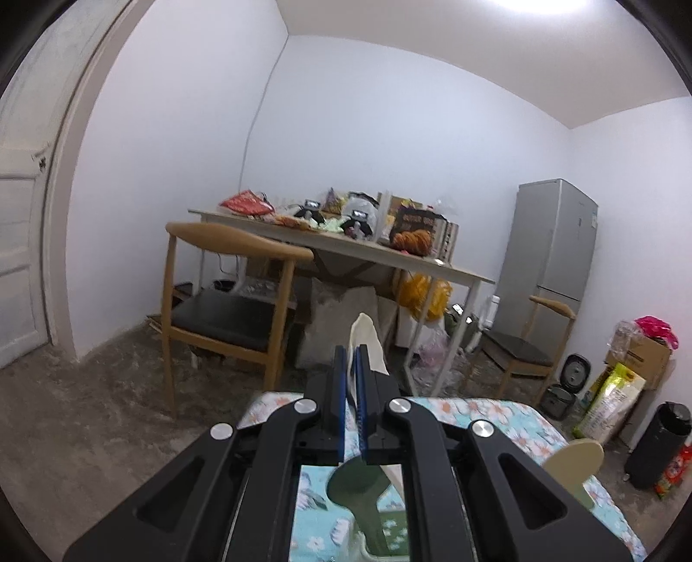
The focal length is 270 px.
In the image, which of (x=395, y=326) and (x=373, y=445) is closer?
(x=373, y=445)

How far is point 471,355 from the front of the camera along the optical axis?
2060mm

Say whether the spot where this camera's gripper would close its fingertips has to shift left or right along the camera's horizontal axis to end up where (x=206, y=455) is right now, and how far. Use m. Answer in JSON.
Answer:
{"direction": "left", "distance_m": 0.036}

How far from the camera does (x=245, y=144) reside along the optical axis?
2.004m

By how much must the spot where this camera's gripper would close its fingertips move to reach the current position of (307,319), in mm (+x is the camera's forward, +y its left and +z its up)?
(1171, 188, -101)

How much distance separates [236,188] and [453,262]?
2.042 m

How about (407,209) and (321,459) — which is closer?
(321,459)

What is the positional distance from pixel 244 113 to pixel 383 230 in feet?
5.315

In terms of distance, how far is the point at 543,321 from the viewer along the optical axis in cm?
165.6

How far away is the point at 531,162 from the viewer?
6.413 ft

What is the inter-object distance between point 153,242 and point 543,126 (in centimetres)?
363.4

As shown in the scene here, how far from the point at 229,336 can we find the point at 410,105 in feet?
7.718

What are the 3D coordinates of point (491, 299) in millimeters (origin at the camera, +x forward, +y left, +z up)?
(2085, -1267, -72)

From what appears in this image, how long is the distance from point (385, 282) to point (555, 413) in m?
1.564

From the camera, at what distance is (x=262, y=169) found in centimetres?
207.6

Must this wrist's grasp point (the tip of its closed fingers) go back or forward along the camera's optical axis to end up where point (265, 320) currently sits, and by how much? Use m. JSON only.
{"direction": "forward", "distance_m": 0.722}

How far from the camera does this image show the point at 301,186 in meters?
2.099

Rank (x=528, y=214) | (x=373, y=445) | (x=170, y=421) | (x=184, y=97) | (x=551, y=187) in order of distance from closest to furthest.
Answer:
(x=373, y=445)
(x=170, y=421)
(x=184, y=97)
(x=551, y=187)
(x=528, y=214)

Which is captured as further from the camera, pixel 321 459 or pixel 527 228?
pixel 527 228

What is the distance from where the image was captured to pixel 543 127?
1855mm

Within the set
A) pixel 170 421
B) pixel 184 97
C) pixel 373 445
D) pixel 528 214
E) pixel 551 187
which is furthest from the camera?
pixel 528 214

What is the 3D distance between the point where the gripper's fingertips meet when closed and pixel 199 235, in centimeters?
55.9

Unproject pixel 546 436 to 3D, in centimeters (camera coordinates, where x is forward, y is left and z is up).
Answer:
(34.6, -38.5, -28.0)

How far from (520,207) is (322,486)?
8.390 ft

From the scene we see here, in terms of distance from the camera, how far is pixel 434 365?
1.625m

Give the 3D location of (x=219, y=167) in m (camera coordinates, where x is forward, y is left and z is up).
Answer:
(1.739, 0.978, 0.966)

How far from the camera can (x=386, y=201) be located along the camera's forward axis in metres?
1.393
